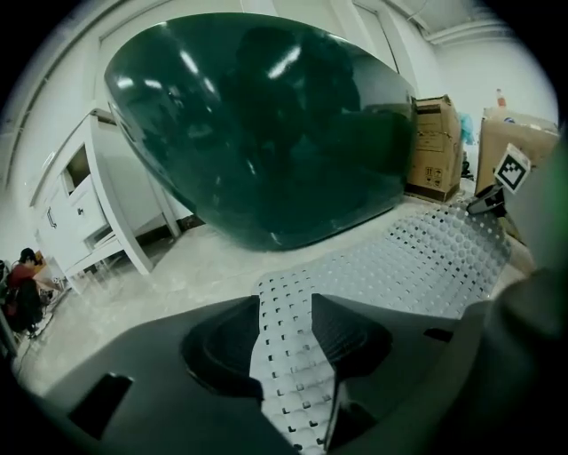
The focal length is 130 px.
1. How far apart are pixel (x=299, y=104) and pixel (x=209, y=243) in real space, point to point?
Just about 64.0 cm.
2. Pixel (x=299, y=104) is how far from the camera?
19.6 cm, roughly.
3. Find the difference in distance from the camera, pixel (x=271, y=235) versus pixel (x=298, y=127).
by 14.3 cm
